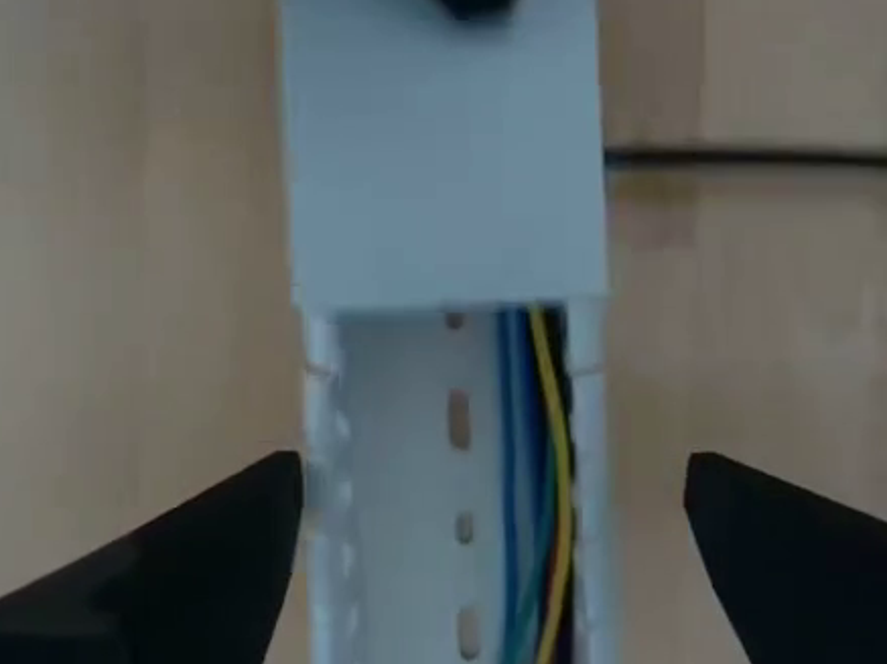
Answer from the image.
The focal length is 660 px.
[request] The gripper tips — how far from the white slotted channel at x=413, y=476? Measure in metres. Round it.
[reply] 0.04 metres.
